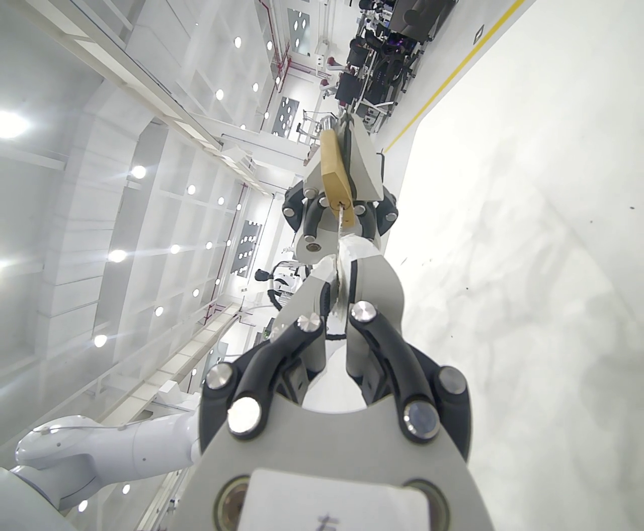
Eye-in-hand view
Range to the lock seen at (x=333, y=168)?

11.8 cm.

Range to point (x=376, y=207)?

17.7 cm.

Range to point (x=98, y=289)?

325.0 cm.

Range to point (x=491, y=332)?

23.1 cm.

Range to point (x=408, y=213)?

51.1 cm.

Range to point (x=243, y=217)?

637.2 cm.

